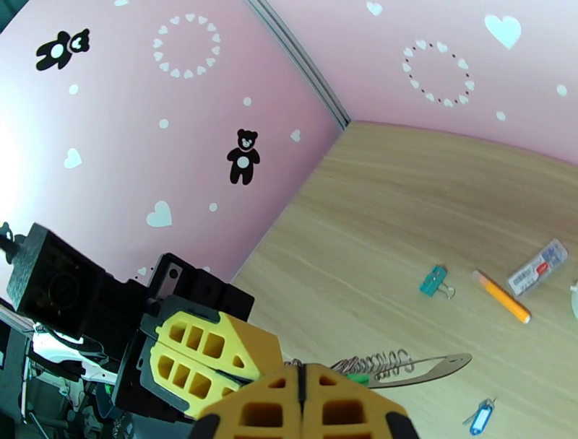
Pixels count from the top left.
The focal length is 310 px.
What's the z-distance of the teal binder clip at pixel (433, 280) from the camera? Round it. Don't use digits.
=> Forty-seven centimetres.
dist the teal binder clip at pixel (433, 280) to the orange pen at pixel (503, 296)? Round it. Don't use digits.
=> Thirteen centimetres.
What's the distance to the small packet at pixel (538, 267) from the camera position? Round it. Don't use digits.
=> Thirty-six centimetres.
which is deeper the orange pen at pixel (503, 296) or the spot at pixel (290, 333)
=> The spot at pixel (290, 333).
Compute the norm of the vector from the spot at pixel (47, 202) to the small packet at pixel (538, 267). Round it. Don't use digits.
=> Ninety-eight centimetres.
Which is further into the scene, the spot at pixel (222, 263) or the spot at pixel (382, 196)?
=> The spot at pixel (222, 263).
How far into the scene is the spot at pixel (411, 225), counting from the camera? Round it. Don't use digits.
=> Fifty-seven centimetres.
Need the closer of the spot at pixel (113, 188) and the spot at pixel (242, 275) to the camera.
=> The spot at pixel (113, 188).
